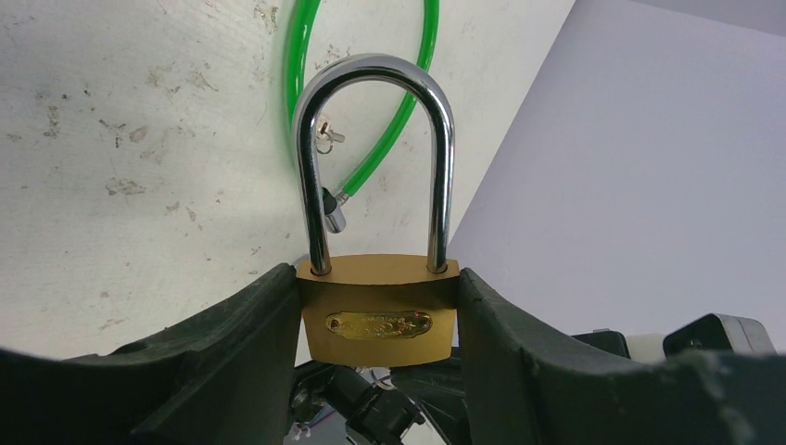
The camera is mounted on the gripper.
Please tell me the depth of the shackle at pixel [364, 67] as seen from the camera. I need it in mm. Around 111 mm.
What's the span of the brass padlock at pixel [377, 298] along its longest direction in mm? Around 102 mm.
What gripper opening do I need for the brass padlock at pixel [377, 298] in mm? Around 46 mm.
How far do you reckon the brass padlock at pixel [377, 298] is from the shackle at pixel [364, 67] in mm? Around 71 mm.
